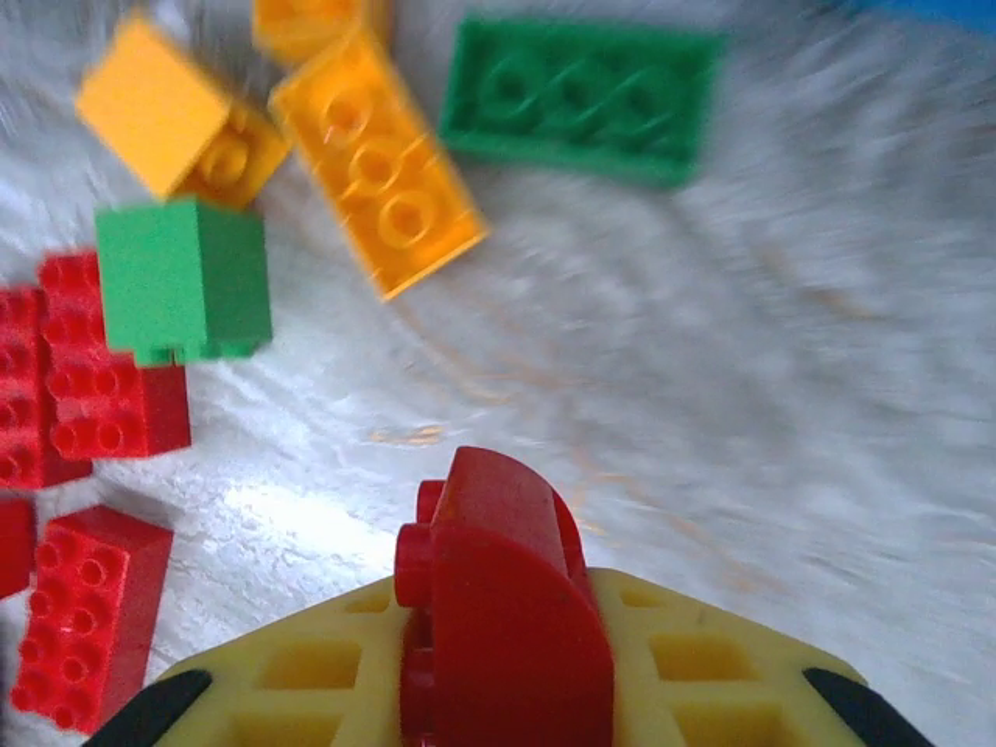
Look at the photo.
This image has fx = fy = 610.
Q1. For this image, determine the depth of the green lego at (184, 291). Measure in cm.
A1. 16.0 cm.

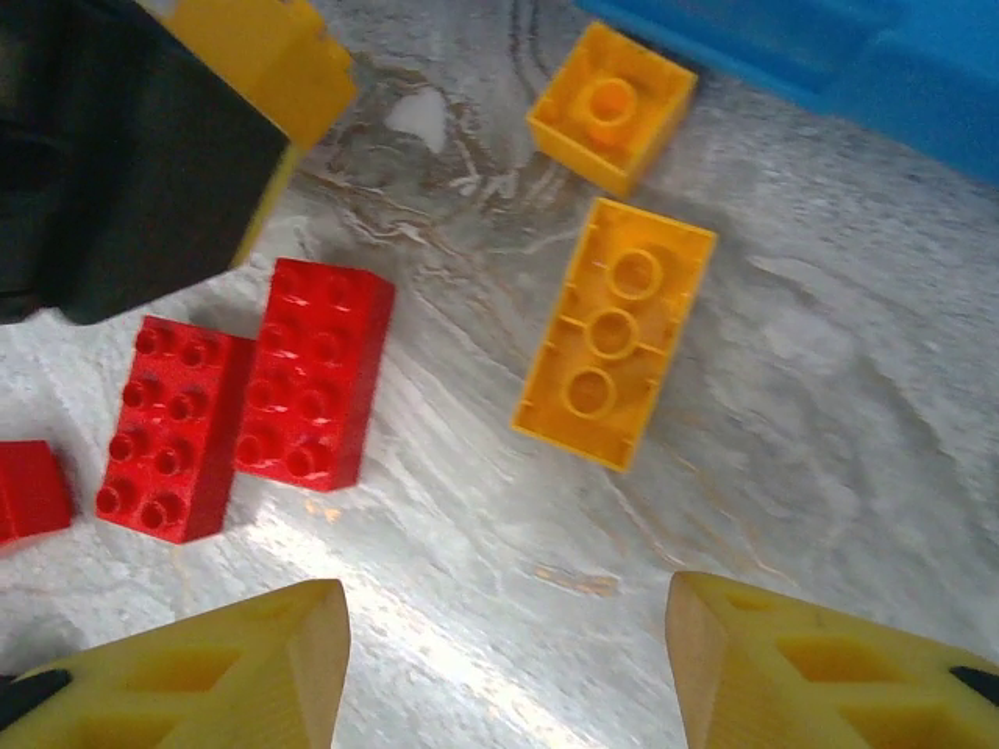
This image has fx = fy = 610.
Q2. For this image, determine the depth of the red lego at (314, 378). Measure in cm.
A2. 17.4 cm.

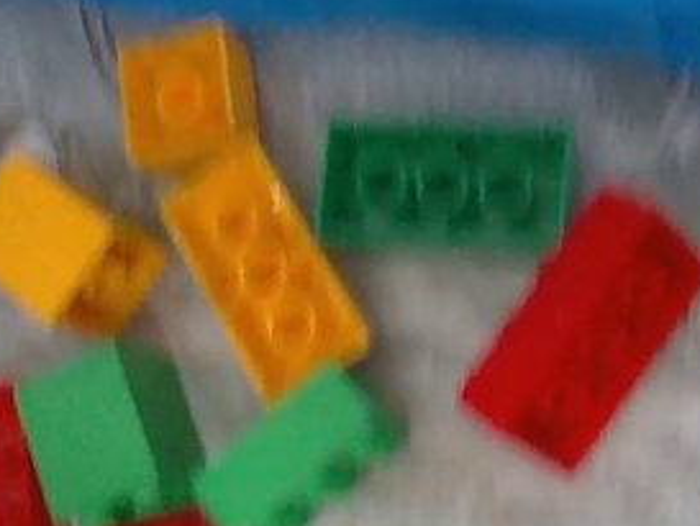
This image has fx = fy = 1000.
Q3. For this image, determine the depth of the red lego at (608, 301). Measure in cm.
A3. 23.4 cm.

